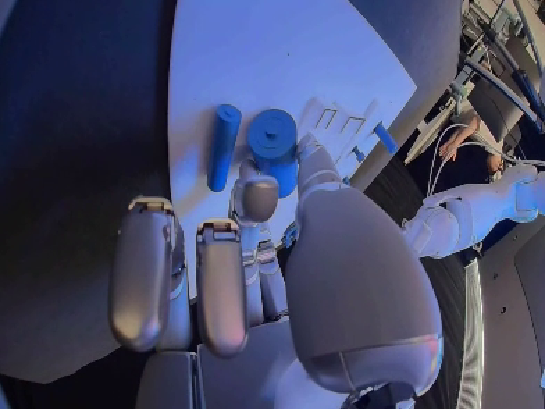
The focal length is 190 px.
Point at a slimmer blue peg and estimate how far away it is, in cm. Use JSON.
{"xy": [223, 146], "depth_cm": 10.1}
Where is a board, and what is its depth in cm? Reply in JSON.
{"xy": [263, 10], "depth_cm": 7.0}
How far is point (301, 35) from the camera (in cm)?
9.3
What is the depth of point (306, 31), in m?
0.09
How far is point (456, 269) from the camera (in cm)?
189.3
